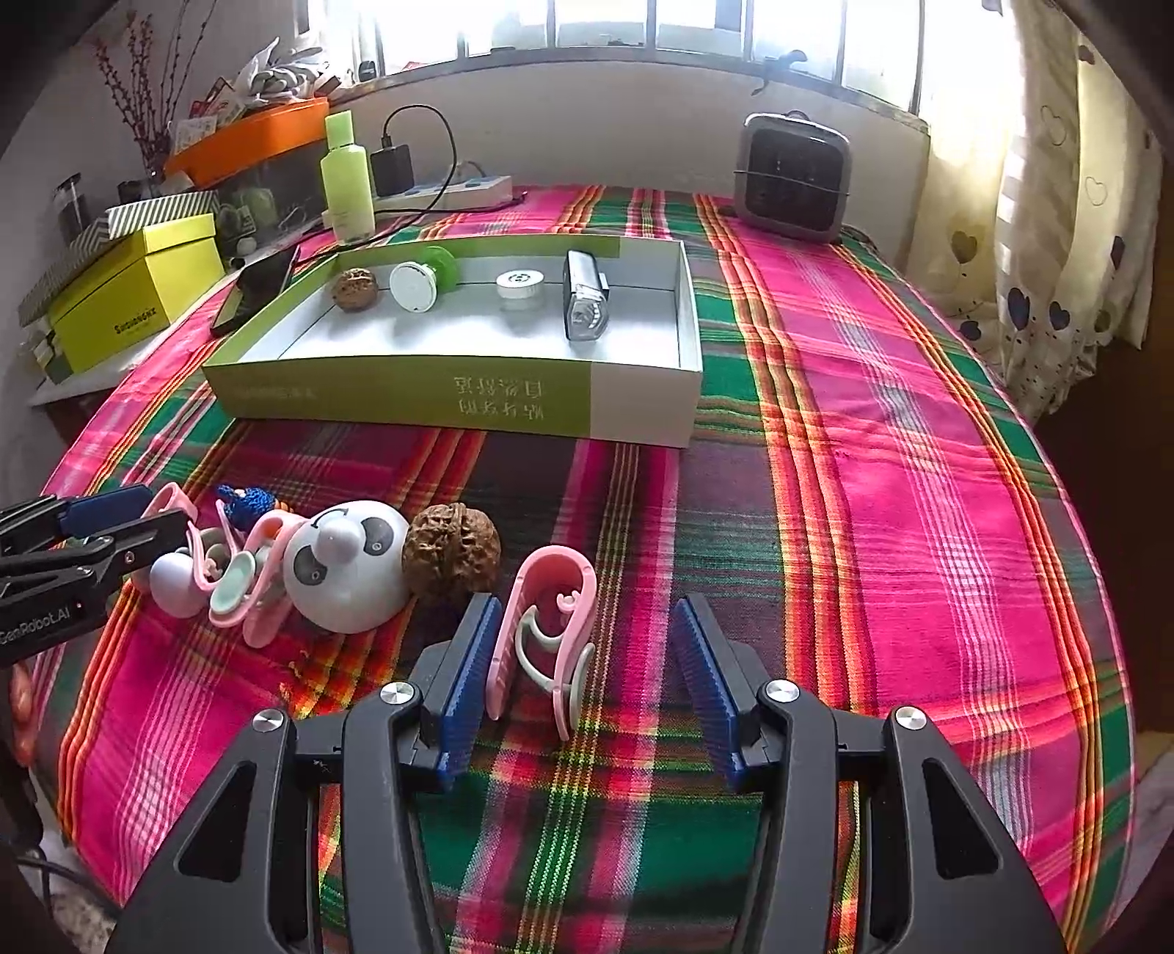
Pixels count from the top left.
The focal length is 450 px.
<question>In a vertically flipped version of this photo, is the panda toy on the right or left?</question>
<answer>left</answer>
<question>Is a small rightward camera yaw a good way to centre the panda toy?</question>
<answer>no</answer>
